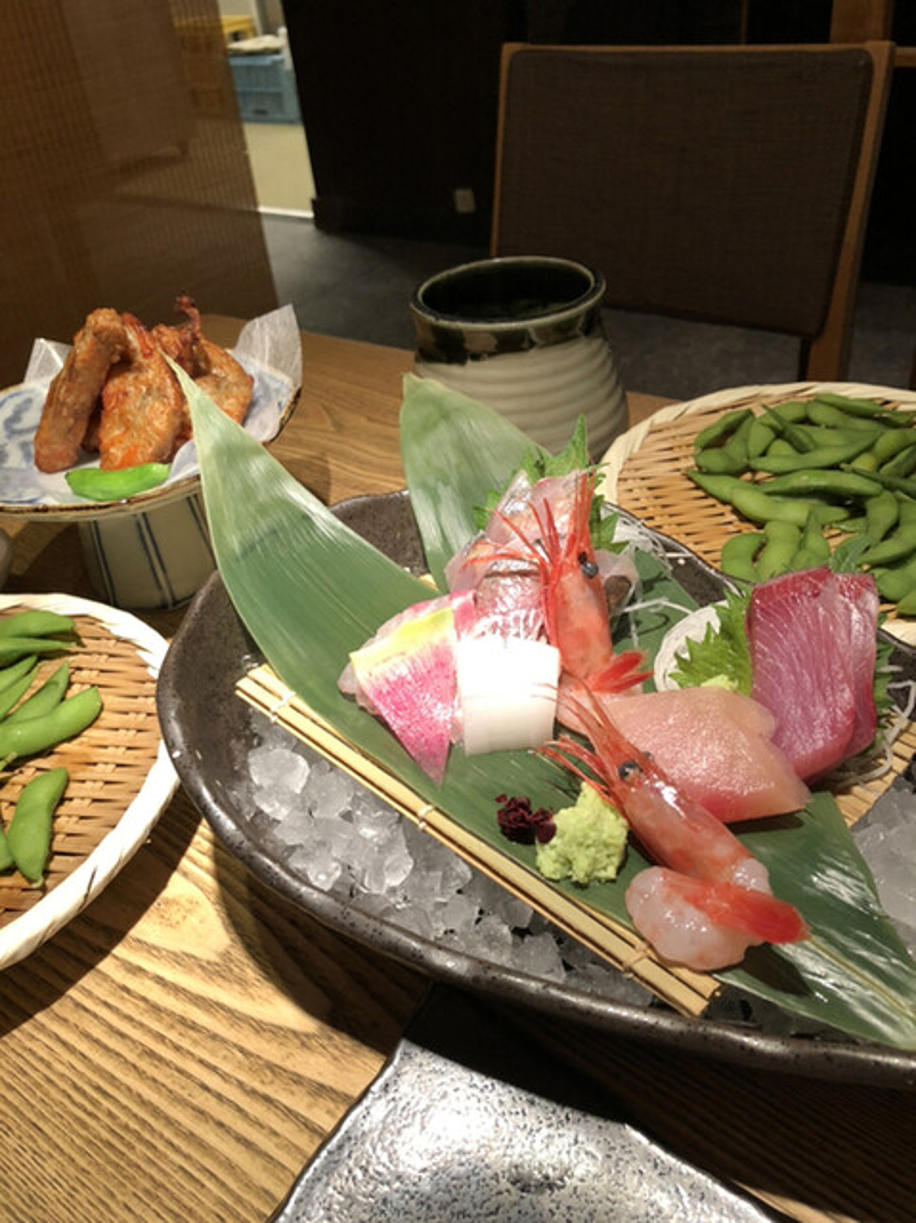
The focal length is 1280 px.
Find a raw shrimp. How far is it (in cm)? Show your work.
Position in the image: (677, 849)
Opposite edges: (568, 698), (750, 943)
Size in pixels = √((750 − 568)² + (943 − 698)²) = 305 px
Real size ≈ 7.9 cm
Depth = focal length × real size / size in pixels = 1280 × 7.9 / 305 = 33.2 cm
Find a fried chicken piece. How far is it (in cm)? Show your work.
Position in the image: (77, 390)
Opposite edges: (44, 471), (111, 310)
Size in pixels = √((111 − 44)² + (471 − 310)²) = 174 px
Real size ≈ 7.0 cm
Depth = focal length × real size / size in pixels = 1280 × 7.0 / 174 = 51.5 cm
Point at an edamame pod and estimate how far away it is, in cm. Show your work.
Position in the image: (763, 501)
Opposite edges: (687, 474), (848, 516)
Size in pixels = √((848 − 687)² + (516 − 474)²) = 166 px
Real size ≈ 6.8 cm
Depth = focal length × real size / size in pixels = 1280 × 6.8 / 166 = 52.4 cm
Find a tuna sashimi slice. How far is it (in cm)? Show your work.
Position in the image: (712, 750)
Opposite edges: (565, 706), (807, 799)
Size in pixels = √((807 − 565)² + (799 − 706)²) = 259 px
Real size ≈ 7.2 cm
Depth = focal length × real size / size in pixels = 1280 × 7.2 / 259 = 35.6 cm
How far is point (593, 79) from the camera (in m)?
0.726
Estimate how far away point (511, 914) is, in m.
0.352
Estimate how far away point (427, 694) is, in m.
0.386
